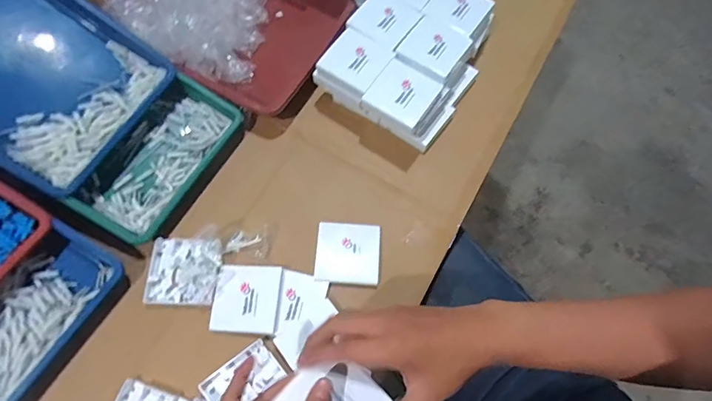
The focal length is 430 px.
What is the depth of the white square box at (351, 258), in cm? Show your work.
Edges: (315, 254), (380, 254)
Real size ≈ 8.9 cm
Size in pixels = 380 − 315 = 65 px
Distance = focal length × real size ÷ size in pixels = 430 × 8.9 ÷ 65 = 58.9 cm
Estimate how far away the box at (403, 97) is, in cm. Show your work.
Edges: (376, 79), (435, 112)
Real size ≈ 9.4 cm
Size in pixels = √((435 − 376)² + (112 − 79)²) = 68 px
Distance = focal length × real size ÷ size in pixels = 430 × 9.4 ÷ 68 = 59.4 cm
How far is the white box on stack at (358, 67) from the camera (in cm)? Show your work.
Edges: (359, 33), (318, 85)
Real size ≈ 9.7 cm
Size in pixels = √((359 − 318)² + (85 − 33)²) = 66 px
Distance = focal length × real size ÷ size in pixels = 430 × 9.7 ÷ 66 = 63.2 cm
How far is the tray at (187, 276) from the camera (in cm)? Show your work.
Edges: (147, 272), (218, 272)
Real size ≈ 9.3 cm
Size in pixels = 218 − 147 = 71 px
Distance = focal length × real size ÷ size in pixels = 430 × 9.3 ÷ 71 = 56.3 cm
